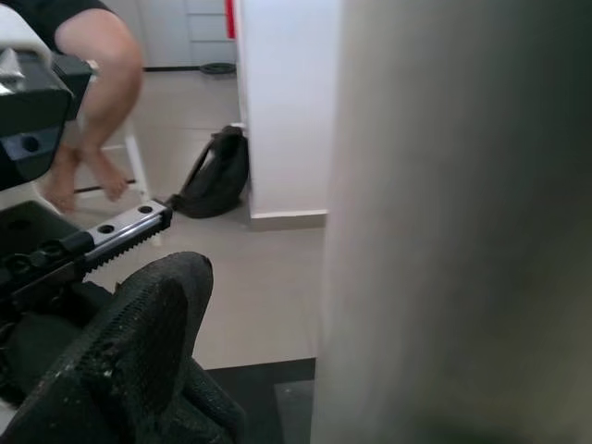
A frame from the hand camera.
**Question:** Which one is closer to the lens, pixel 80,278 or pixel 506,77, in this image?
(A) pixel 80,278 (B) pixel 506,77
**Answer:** B

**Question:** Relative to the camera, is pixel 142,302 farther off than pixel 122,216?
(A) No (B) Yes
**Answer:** A

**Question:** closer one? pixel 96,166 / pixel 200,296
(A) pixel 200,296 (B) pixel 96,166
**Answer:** A

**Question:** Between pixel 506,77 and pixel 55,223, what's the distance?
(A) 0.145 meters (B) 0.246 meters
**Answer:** A

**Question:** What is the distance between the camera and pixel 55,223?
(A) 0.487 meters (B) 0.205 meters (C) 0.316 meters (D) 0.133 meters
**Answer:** D

